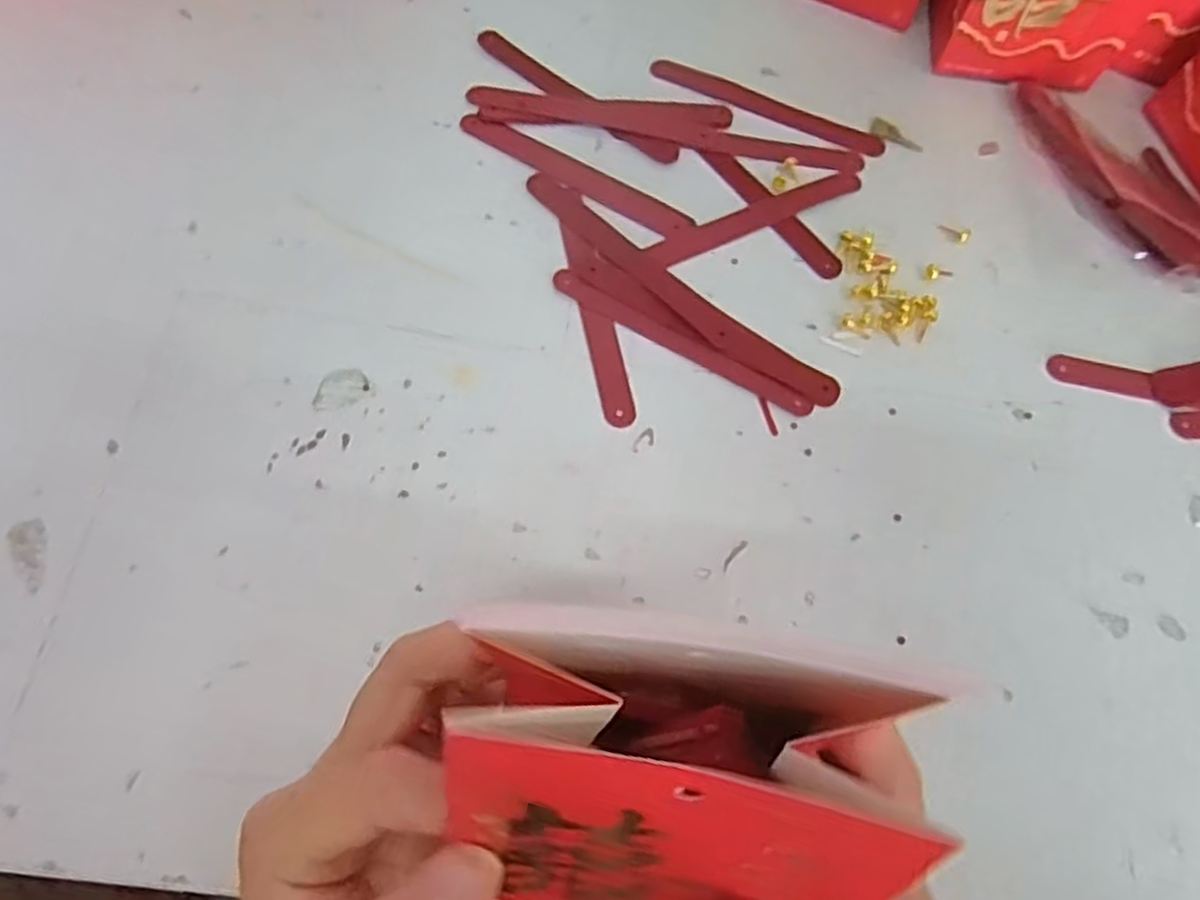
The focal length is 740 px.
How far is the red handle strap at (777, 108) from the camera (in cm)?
39.8
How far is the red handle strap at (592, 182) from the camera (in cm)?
37.2
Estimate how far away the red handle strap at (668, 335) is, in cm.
33.8
